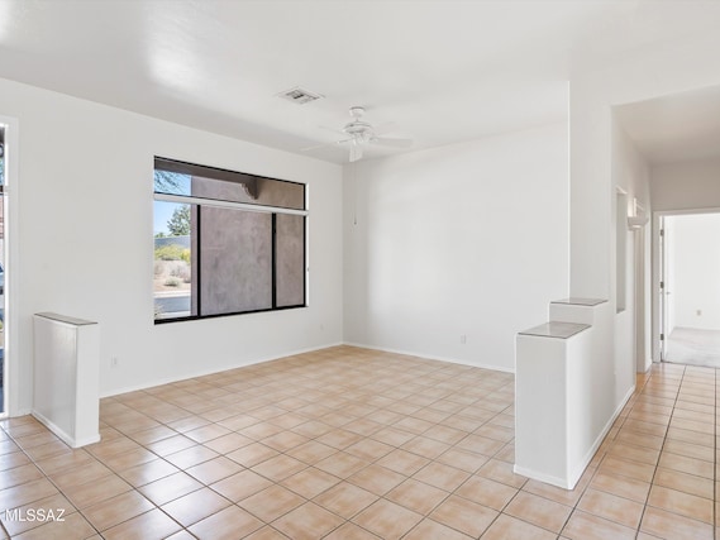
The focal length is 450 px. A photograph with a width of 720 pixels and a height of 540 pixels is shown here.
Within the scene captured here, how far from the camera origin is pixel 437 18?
295 cm

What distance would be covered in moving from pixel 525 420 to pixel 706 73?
2.84m

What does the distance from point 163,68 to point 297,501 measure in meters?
3.46

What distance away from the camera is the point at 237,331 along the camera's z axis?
5.91m

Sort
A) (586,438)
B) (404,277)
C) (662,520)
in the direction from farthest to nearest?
1. (404,277)
2. (586,438)
3. (662,520)

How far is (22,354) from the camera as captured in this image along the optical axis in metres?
4.05

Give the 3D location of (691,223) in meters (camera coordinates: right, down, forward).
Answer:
(6.60, -0.93, 8.88)

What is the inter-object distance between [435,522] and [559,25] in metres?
3.22

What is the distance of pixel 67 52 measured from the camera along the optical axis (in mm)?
3416

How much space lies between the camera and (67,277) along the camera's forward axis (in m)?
4.34

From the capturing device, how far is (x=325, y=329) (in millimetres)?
7214

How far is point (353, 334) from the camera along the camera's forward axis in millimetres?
7363

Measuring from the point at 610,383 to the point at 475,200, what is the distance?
2.91m

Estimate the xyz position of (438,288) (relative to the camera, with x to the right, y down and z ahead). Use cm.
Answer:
(110, 27, 627)

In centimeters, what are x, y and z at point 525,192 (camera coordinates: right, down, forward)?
(204, -95, 548)

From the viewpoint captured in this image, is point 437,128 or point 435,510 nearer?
point 435,510

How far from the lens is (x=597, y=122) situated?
12.3 ft

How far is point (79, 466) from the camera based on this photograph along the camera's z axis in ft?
10.0

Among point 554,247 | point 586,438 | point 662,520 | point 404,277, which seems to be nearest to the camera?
point 662,520

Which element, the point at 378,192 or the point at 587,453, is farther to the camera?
the point at 378,192

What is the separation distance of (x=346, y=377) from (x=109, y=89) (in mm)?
3891

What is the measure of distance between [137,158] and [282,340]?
3094mm

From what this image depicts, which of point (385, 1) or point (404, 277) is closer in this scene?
point (385, 1)
